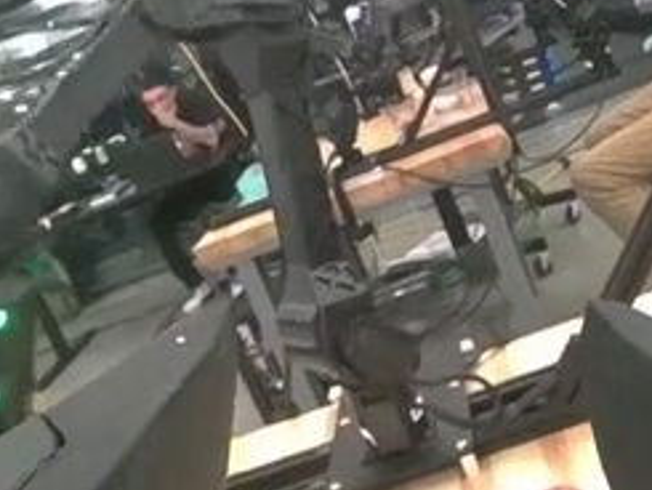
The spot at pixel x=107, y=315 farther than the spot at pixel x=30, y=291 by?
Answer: It's 419.2 centimeters deeper.
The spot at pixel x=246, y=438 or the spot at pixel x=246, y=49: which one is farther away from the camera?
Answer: The spot at pixel x=246, y=438 lies farther out.
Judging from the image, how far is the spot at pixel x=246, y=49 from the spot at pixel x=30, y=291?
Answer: The distance is about 23.5 centimeters.
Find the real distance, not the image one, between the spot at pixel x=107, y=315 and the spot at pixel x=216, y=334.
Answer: Straight line: 481.3 centimeters.
